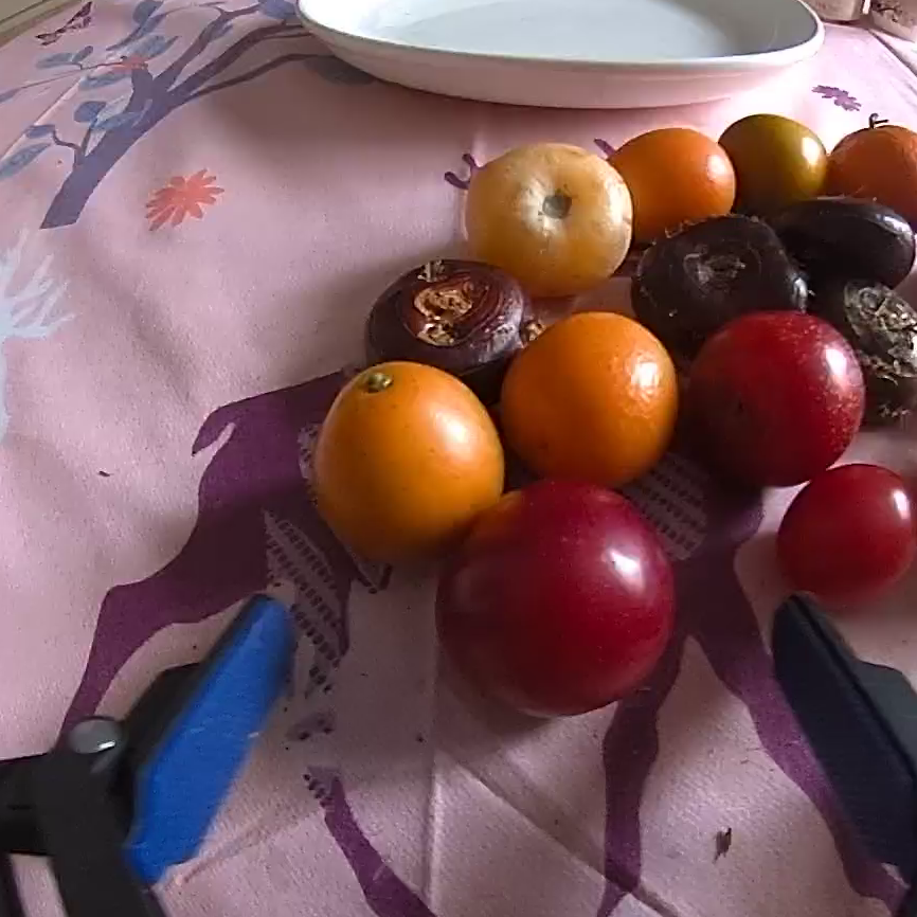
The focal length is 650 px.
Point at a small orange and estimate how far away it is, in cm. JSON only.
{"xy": [593, 388], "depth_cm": 12.2}
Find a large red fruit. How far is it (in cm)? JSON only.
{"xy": [558, 589], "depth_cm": 9.4}
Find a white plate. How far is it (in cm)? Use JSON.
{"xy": [558, 20], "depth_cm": 29.4}
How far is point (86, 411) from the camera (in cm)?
15.1
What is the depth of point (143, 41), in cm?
31.9
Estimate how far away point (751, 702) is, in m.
0.11
